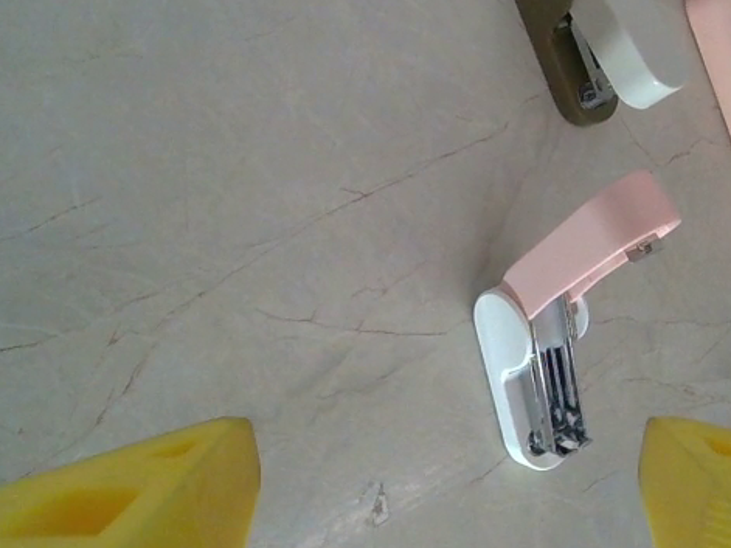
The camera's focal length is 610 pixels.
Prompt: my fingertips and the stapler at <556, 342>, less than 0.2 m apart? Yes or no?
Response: yes

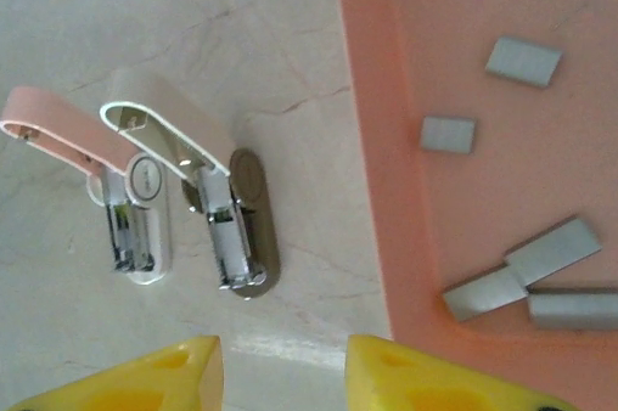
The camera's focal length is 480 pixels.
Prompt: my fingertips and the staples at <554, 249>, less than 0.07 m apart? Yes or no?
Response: no

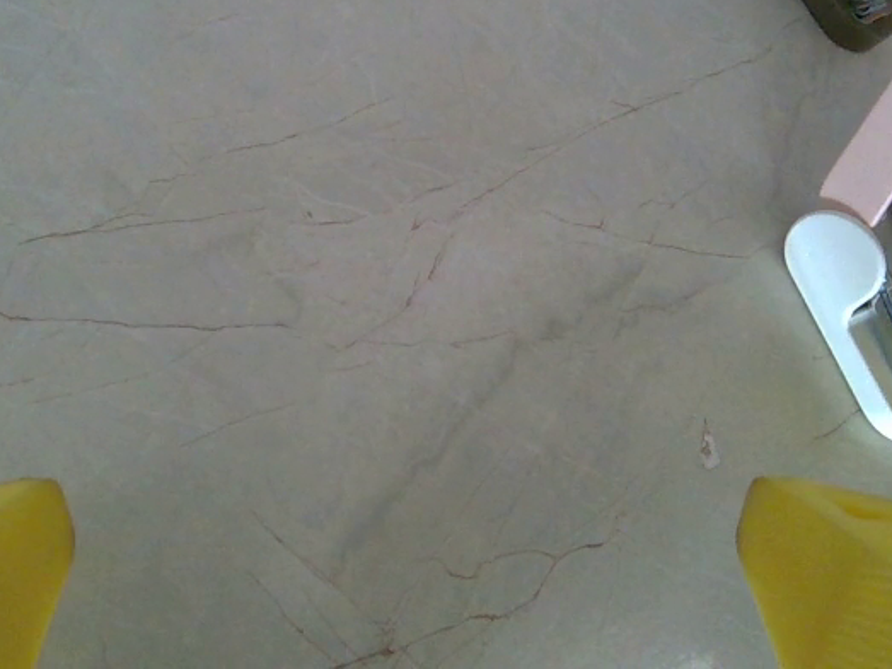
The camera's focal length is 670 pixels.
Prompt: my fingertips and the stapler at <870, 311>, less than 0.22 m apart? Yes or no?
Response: yes

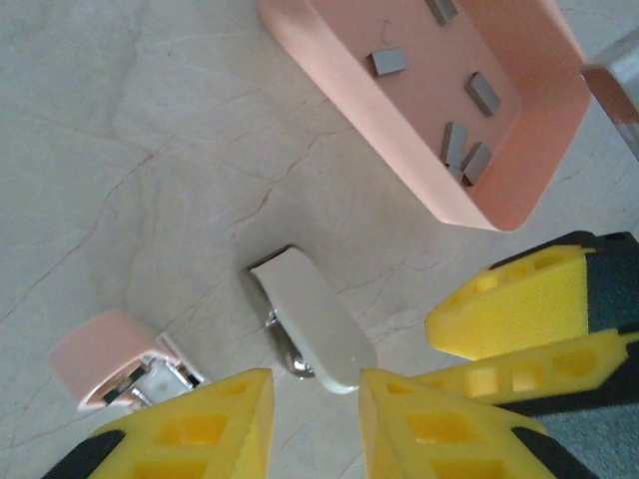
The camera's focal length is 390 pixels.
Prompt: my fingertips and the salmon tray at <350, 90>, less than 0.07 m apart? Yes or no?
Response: no

